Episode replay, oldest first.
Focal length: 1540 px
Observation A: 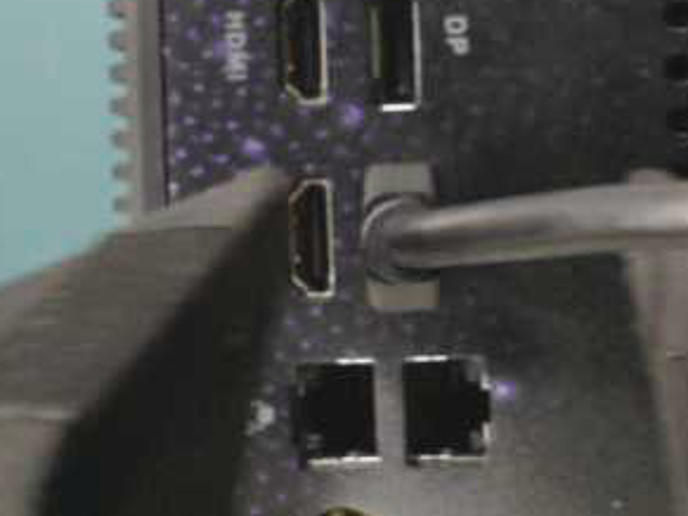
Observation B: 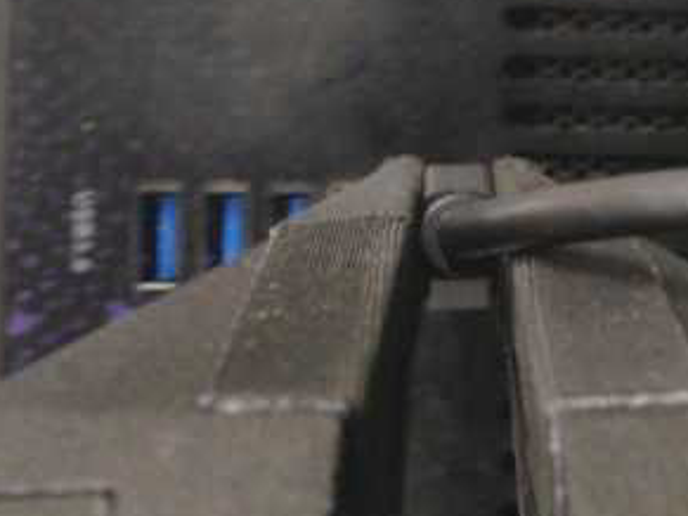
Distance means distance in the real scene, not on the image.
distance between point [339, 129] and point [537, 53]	0.027 m
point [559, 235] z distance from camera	0.126 m
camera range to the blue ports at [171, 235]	0.195 m
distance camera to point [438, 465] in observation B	0.192 m
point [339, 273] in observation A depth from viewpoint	0.188 m
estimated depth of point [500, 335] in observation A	0.184 m
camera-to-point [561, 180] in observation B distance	0.193 m
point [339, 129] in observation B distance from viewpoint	0.192 m
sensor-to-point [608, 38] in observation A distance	0.178 m
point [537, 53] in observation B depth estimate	0.191 m
